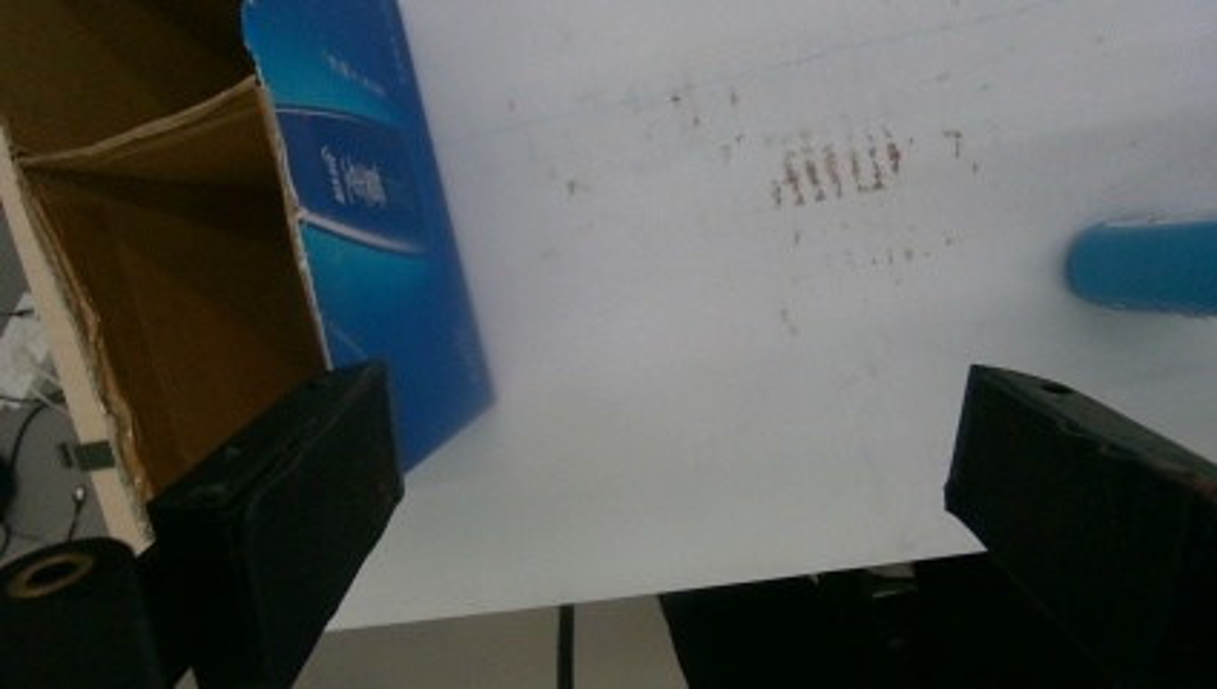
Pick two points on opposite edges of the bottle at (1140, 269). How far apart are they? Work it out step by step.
Physical span ~ 3.9 cm
Edges: (1140, 225), (1140, 308)
Span in pixels = 308 - 225 = 83 px
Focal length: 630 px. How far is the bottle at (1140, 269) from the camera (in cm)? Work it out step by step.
Distance from the camera = focal length * physical span / span in pixels = 630 * 3.9 / 83 = 29.6 cm
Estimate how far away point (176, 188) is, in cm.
28.8
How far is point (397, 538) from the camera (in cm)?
41.0
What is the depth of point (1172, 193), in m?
0.335
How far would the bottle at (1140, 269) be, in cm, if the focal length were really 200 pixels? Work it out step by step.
Distance from the camera = focal length * physical span / span in pixels = 200 * 3.9 / 83 = 9.4 cm
